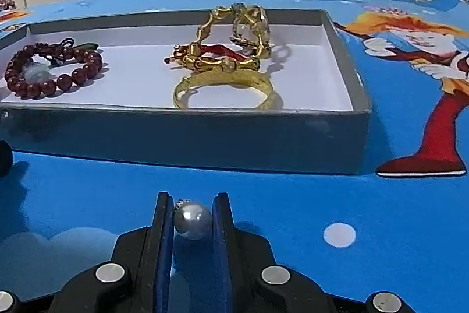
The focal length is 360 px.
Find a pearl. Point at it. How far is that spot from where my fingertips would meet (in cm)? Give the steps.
Where the fingertips would meet: at (195, 217), depth ≈ 12.9 cm
Pearl: at (191, 217), depth ≈ 12.0 cm
Forward = object depth - fingertip depth = 12.0 - 12.9 = -0.9 cm
Right of the fingertips ≈ -0.2 cm
Down from the fingertips ≈ -0.2 cm
Straight-line distance = sqrt(forward^2 + right^2 + down^2) = sqrt((-0.9)^2 + (-0.2)^2 + (-0.2)^2) = 0.9 cm
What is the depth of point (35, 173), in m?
0.17
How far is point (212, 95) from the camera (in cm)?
22.2
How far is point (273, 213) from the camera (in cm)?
13.7
